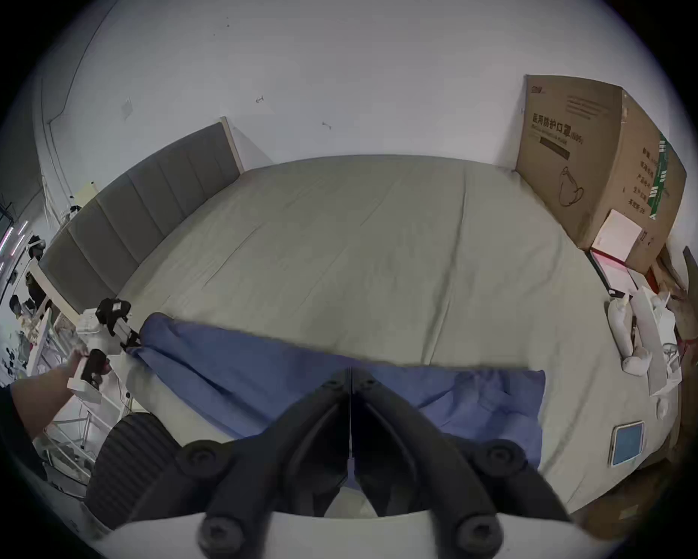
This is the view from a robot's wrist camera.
**camera to the point at (489, 227) distance pls
[mm]**
Roughly 429 mm.

**What's nearer the camera in this picture, the point at (387, 340) or the point at (432, 371)?**
The point at (432, 371), by the look of it.

**How much further from the lens than the point at (260, 296) is the point at (359, 245), in mm?**
Just about 59 mm.

**How far off is the point at (359, 245) from the point at (489, 227), in mm?**
About 320 mm.

**Which is closer: the point at (171, 266), the point at (282, 288)?**
The closer one is the point at (282, 288).

